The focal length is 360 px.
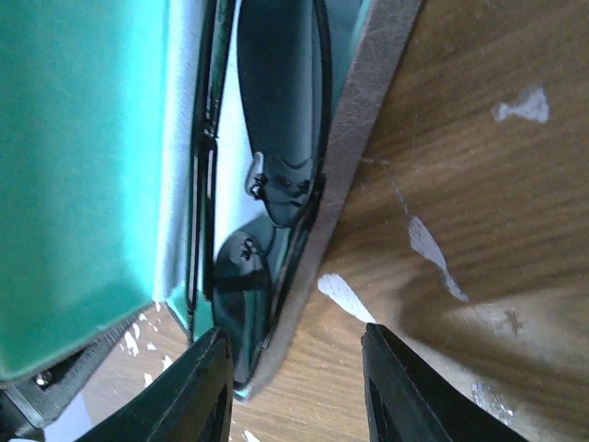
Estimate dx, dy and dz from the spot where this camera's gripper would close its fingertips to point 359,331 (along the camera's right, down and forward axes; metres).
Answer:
(0.019, 0.000, 0.014)

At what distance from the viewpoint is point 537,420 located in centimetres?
7.9

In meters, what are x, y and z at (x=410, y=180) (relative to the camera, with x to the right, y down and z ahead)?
(0.027, -0.010, 0.086)

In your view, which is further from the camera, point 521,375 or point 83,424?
point 83,424

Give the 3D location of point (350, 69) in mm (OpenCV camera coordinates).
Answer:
(12, -34, 81)

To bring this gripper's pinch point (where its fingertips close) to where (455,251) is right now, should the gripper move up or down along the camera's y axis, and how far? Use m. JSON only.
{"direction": "up", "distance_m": 0.026}

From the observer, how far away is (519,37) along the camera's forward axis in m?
0.064

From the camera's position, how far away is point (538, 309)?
7.3 centimetres

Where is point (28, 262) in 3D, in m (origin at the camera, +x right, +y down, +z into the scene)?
(-0.082, 0.012, 0.109)

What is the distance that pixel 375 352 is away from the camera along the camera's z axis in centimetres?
8.7

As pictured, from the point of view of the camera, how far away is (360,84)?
0.083 metres

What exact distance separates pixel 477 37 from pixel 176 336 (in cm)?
21.4

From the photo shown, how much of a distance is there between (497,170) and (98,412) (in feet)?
2.109

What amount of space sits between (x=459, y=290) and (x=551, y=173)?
32mm

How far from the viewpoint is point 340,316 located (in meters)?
0.114

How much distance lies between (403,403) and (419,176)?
49mm

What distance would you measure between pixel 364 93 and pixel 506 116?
0.100 ft

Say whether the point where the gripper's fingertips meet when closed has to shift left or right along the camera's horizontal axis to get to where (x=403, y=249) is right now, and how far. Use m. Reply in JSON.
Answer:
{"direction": "right", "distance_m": 0.027}

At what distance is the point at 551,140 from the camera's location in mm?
64

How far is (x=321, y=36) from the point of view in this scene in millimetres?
81

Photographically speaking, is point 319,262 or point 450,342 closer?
point 450,342

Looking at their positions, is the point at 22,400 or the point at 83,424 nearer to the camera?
the point at 22,400

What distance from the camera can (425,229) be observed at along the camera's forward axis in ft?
0.283

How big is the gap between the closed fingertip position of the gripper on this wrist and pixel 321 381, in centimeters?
4.3

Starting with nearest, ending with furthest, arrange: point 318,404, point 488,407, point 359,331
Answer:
point 488,407, point 359,331, point 318,404

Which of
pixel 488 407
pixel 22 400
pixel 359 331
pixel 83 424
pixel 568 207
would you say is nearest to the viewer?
pixel 568 207

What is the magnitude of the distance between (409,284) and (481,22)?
0.060 metres
